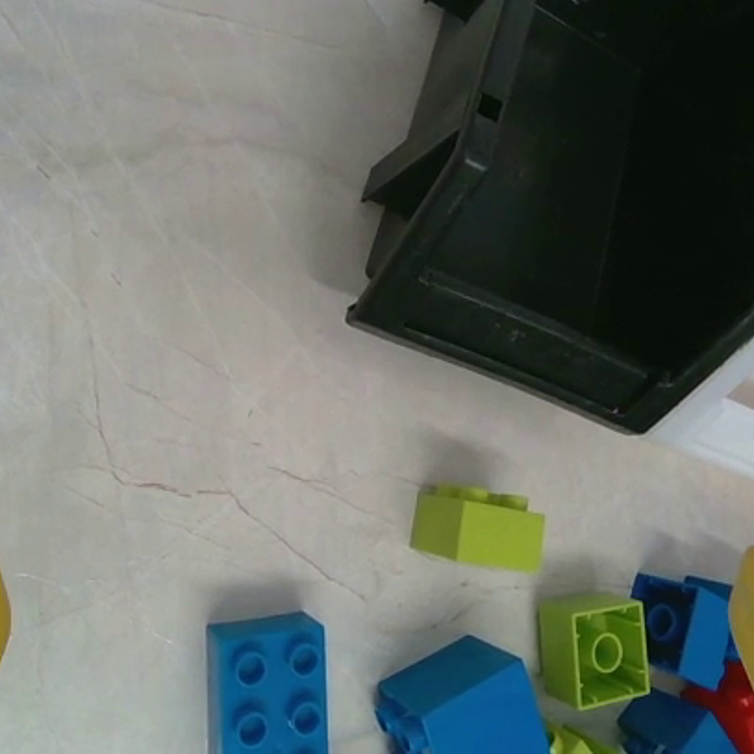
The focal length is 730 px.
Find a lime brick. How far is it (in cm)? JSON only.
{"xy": [478, 527], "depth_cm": 22.9}
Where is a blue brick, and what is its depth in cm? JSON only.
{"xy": [267, 677], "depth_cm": 20.5}
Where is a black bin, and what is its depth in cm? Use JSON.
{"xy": [614, 180], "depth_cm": 31.2}
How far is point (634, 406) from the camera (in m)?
0.26
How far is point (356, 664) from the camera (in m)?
0.24
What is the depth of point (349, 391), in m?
0.25
